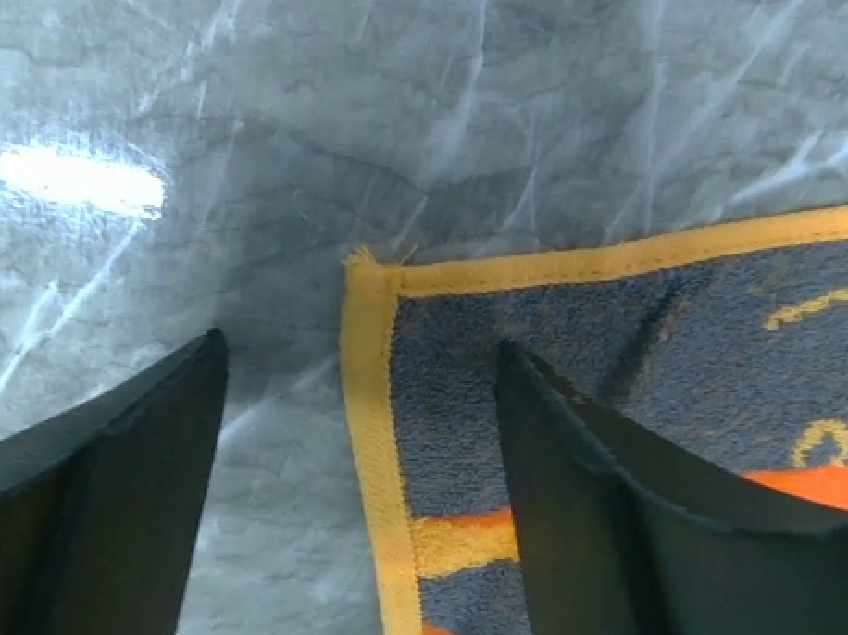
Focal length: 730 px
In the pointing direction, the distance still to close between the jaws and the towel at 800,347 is 9 mm.
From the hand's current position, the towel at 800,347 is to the right.
